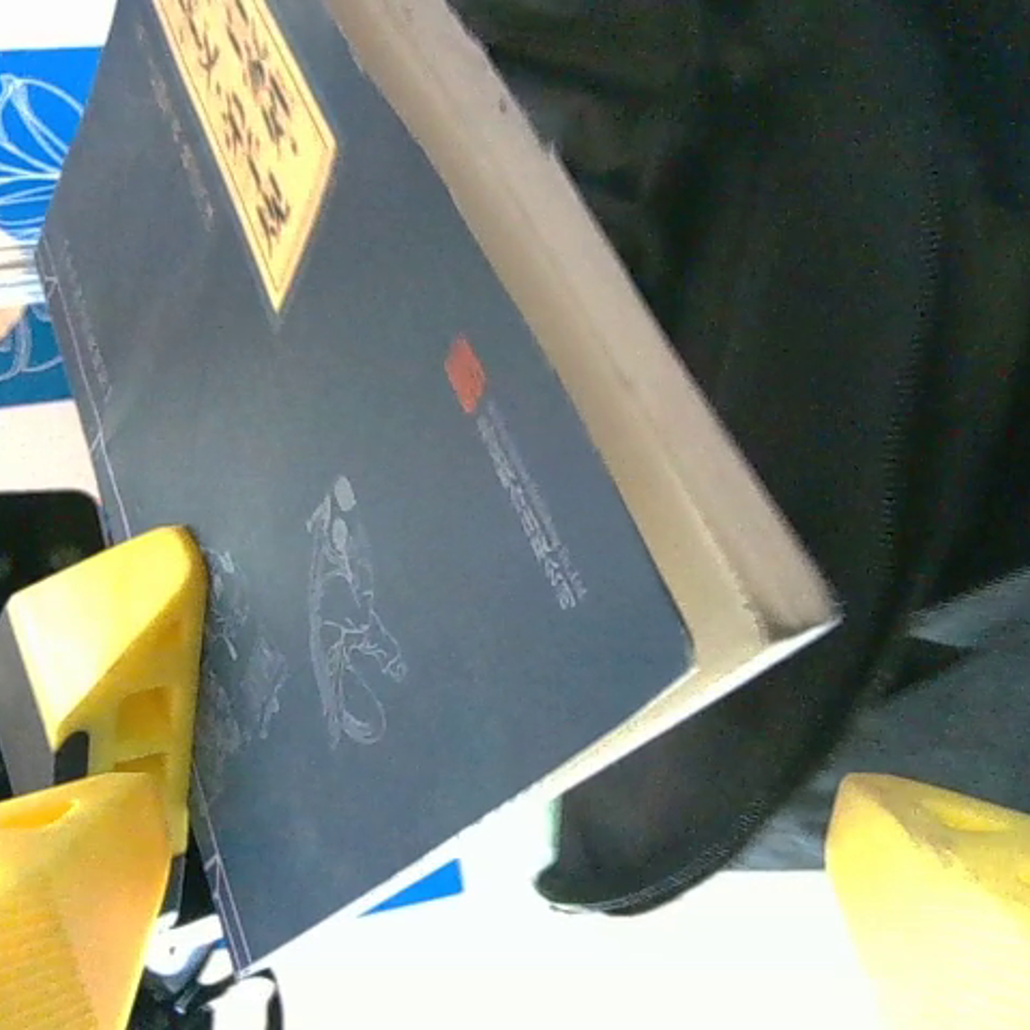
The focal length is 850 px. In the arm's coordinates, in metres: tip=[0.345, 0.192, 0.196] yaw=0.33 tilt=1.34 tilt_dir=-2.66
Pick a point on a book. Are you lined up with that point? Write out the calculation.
Book: pixel (370, 359)
Spot straight below the gripper: (499, 816)
Offset right in the image ≈ -0.044 m
Offset up in the image ≈ 0.036 m
Image right, in the arm's axes = (cos(yaw), sin(yaw)) = (cos(0.33), sin(0.33)) = (0.946, 0.324)
Image up, in the arm's axes = (-sin(yaw), cos(yaw)) = (-0.324, 0.946)
Move = offset right × image right + offset up × image up = -0.044 × (0.946, 0.324) + 0.036 × (-0.324, 0.946) = (-0.053, 0.020) m
Target = tip + move = (0.345, 0.192) + (-0.053, 0.020) = (0.292, 0.212) m
Distance to move = √((-0.053)² + 0.020²) = 0.057 m
Lined up (within 0.02 m)? 0.057 ≥ 0.02, so no
